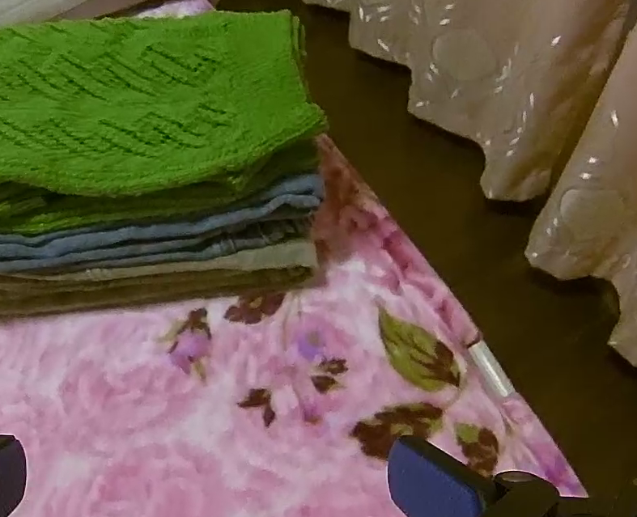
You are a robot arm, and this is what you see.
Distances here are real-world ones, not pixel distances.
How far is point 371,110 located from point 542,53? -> roughly 19.0 in
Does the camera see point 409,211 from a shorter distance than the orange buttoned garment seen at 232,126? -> orange buttoned garment not found
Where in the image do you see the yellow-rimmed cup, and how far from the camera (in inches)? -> can't see any yellow-rimmed cup
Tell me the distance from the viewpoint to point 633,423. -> roughly 37.5 in
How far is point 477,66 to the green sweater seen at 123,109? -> roughly 33.6 in
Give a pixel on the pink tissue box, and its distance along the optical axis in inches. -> no pink tissue box in view
